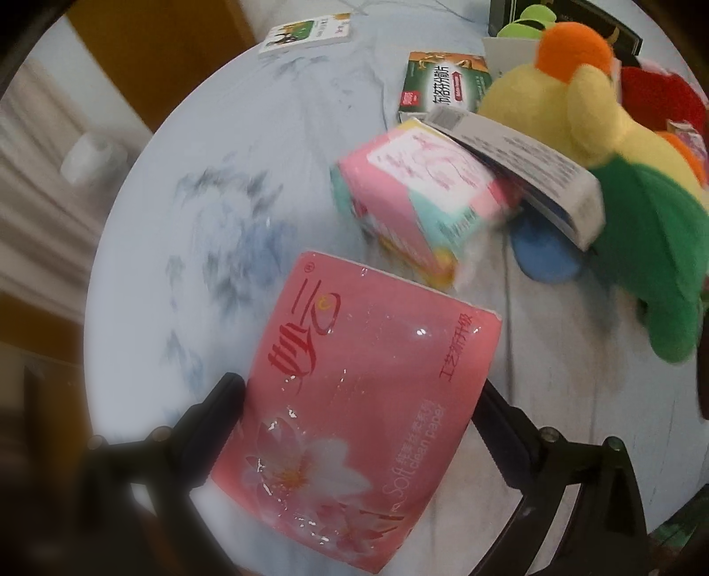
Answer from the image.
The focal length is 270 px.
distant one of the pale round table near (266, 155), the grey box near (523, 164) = pale round table
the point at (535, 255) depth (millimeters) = 142
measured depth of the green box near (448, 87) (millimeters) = 179
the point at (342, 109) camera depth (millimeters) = 225
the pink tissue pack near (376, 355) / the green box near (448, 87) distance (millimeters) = 241
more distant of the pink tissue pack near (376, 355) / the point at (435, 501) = point at (435, 501)
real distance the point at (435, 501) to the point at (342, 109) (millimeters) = 329
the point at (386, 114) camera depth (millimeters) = 212
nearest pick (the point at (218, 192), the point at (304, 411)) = point at (304, 411)
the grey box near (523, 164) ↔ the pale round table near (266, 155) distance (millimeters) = 214
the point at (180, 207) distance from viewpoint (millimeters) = 222
